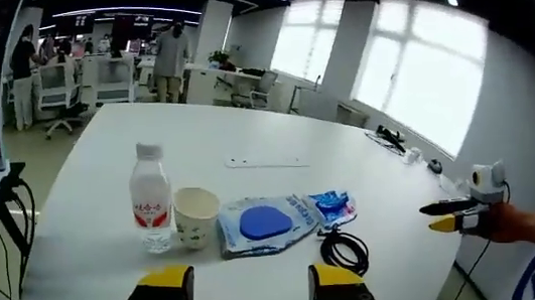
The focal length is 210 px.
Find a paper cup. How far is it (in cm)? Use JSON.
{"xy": [196, 205], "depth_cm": 29.0}
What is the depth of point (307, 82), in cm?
350.4
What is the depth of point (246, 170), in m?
0.565
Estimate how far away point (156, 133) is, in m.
0.637
